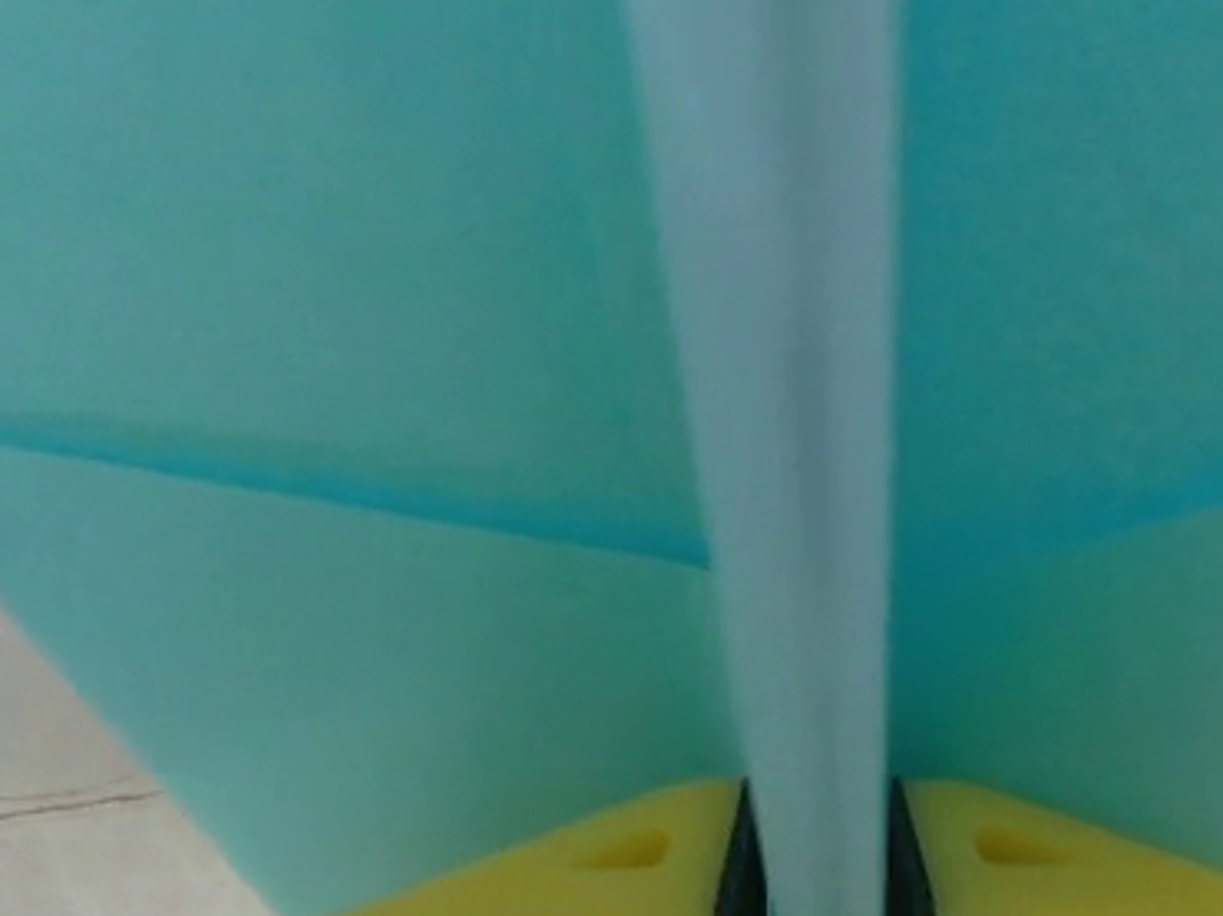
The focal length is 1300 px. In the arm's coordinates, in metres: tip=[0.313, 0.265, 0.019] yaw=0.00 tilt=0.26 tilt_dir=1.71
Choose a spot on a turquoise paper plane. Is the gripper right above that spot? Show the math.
Turquoise paper plane: at (289, 153)
Going straight down, the gripper lands at: (821, 845)
Gap right in the picture ≈ -0.036 m
Gap up in the picture ≈ 0.049 m
Picture right, in the arm's axes = (cos(yaw), sin(yaw)) = (cos(0.00), sin(0.00)) = (1.000, 0.000)
Picture up, in the arm's axes = (-sin(yaw), cos(yaw)) = (0.000, 1.000)
Move = gap right × picture right + gap up × picture up = -0.036 × (1.000, 0.000) + 0.049 × (0.000, 1.000) = (-0.036, 0.049) m
New position = tip + move = (0.313, 0.265) + (-0.036, 0.049) = (0.277, 0.314) m
Length of the move = √((-0.036)² + 0.049²) = 0.061 m
Lined up (within 0.02 m)? 0.061 ≥ 0.02, so no
